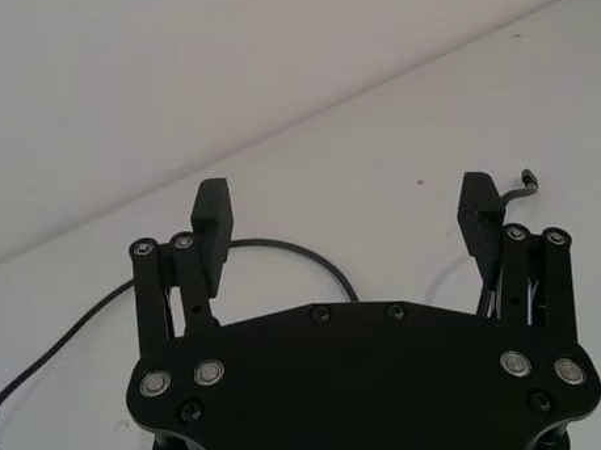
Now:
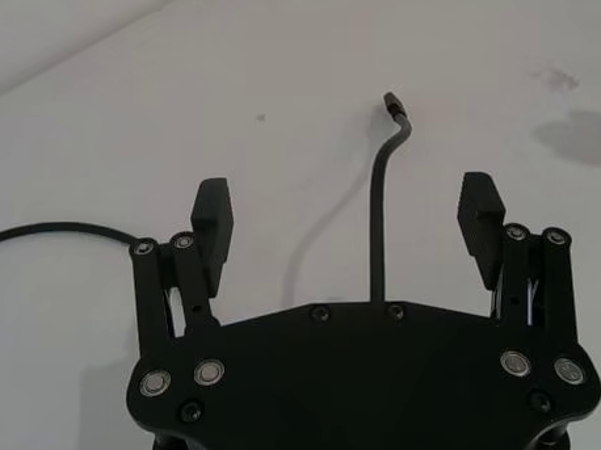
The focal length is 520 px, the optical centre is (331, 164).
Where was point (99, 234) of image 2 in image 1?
[296, 253]
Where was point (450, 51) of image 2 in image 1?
[587, 143]
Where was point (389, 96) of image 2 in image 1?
[525, 171]
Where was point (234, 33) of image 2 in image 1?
[405, 122]
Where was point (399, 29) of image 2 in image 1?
[543, 123]
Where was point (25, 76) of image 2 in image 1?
[251, 146]
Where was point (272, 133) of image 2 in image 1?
[428, 196]
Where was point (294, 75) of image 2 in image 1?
[450, 155]
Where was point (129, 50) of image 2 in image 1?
[325, 131]
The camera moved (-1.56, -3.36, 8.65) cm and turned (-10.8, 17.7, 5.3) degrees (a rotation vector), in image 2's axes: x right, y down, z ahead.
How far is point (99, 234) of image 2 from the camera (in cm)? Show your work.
Match in image 1: (296, 253)
Lens distortion: small
With the camera's turn undone = (296, 253) rotated by (10.8, -17.7, -5.3) degrees = (132, 167)
Disparity in y = 167 − 234 = -67 px
Pixels from centre = 167 − 164 = 3 px
Depth = (focal length × move down − pixels from centre × move ahead) / disparity = (520 × (-3.36) − 3 × 8.65) / (-67) = (-1747.2 − 25.95) / (-67) = -1773.15 / (-67) = 26.5 cm
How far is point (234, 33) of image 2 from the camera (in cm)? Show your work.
Match in image 1: (405, 122)
Lens distortion: small
With the camera's turn undone = (405, 122) rotated by (10.8, -17.7, -5.3) degrees = (233, 20)
Disparity in y = 20 − 33 = -13 px
Pixels from centre = 20 − 164 = -144 px
Depth = (focal length × move down − pixels from centre × move ahead) / disparity = (520 × (-3.36) − (-144) × 8.65) / (-13) = (-1747.2 − (-1245.6)) / (-13) = -501.6 / (-13) = 38.6 cm
